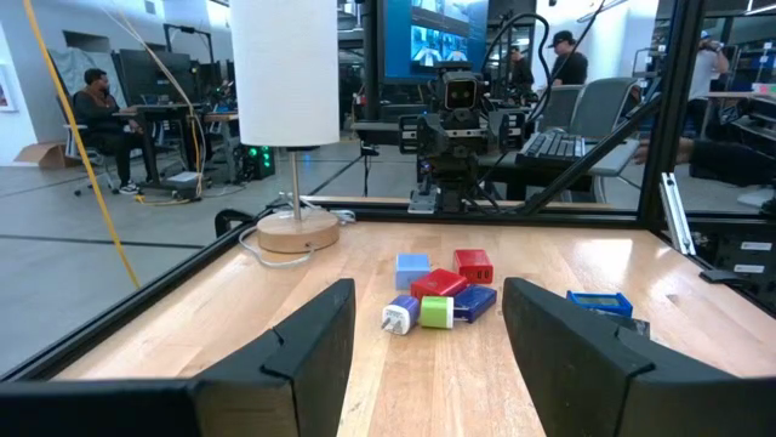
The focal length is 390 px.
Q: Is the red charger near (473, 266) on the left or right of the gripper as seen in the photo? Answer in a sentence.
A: In this image, the red charger near (473, 266) sits on the gripper's right.
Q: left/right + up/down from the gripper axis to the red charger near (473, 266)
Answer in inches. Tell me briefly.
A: Shift 3.7 in right and 6.7 in down.
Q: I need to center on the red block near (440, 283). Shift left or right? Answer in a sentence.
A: Aligning the TCP with the red block near (440, 283) requires a shift to the right.
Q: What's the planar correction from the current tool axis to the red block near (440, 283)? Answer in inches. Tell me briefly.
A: Shift 1.9 in right and 6.7 in down.
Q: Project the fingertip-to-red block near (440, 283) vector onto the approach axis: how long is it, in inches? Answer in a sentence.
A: The approach-axis offset between the TCP and the red block near (440, 283) is 12.5 in.
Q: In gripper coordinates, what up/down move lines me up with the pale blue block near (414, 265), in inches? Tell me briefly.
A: The gripper should go 6.8 in down.
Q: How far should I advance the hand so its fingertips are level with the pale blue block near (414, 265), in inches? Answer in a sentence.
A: The forward offset of the pale blue block near (414, 265) from the gripper's fingertips along the approach axis is 14.5 in.
